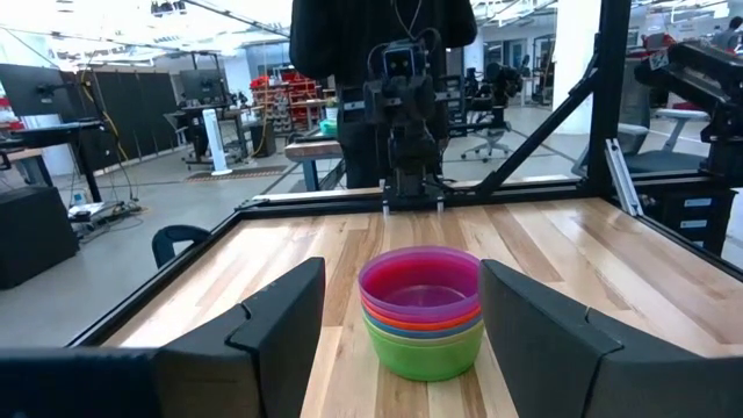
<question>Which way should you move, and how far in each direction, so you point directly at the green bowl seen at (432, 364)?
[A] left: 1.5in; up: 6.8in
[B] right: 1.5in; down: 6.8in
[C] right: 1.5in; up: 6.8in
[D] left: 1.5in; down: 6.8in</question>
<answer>B</answer>
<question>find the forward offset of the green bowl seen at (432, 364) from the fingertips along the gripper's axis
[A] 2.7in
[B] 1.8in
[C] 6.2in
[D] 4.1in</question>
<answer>C</answer>
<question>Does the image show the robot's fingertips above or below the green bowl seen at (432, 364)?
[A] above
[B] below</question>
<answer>A</answer>
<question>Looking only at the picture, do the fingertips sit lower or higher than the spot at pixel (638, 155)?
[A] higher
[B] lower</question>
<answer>B</answer>
